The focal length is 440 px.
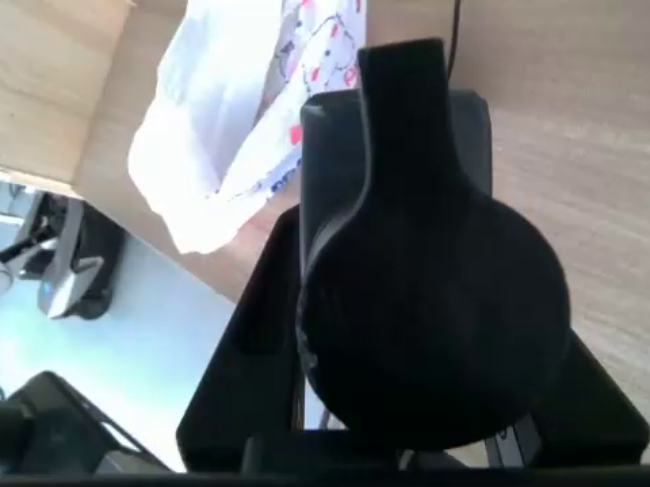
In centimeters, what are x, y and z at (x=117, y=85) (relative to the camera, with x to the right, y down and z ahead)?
(-33.6, -25.5, 72.0)

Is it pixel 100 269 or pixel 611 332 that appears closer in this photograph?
pixel 611 332

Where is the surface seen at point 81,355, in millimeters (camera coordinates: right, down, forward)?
(-1102, 508, 2025)

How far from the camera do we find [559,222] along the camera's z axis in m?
0.31

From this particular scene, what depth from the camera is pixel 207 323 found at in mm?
1603

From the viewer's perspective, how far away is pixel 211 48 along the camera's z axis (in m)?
0.51

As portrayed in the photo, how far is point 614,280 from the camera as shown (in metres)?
0.28

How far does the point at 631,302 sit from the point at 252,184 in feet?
1.02

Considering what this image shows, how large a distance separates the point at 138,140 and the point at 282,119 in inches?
7.75

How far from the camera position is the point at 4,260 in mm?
1766

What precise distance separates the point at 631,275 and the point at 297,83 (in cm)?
28.9

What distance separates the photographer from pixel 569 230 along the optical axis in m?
0.30

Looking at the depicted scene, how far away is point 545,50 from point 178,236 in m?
0.38

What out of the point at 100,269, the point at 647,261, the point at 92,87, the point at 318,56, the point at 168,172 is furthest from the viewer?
the point at 100,269

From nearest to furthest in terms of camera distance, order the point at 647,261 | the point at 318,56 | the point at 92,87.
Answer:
1. the point at 647,261
2. the point at 318,56
3. the point at 92,87

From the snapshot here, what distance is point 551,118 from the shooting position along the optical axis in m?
0.32

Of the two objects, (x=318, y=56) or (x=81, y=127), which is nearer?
(x=318, y=56)

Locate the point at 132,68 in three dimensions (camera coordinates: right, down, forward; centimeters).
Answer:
(-30.4, -27.7, 70.1)

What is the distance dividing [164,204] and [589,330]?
390mm

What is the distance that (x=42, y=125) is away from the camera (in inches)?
27.57

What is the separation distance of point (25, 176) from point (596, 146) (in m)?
0.79

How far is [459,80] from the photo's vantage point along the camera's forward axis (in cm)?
37.2

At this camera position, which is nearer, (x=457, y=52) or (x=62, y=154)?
(x=457, y=52)
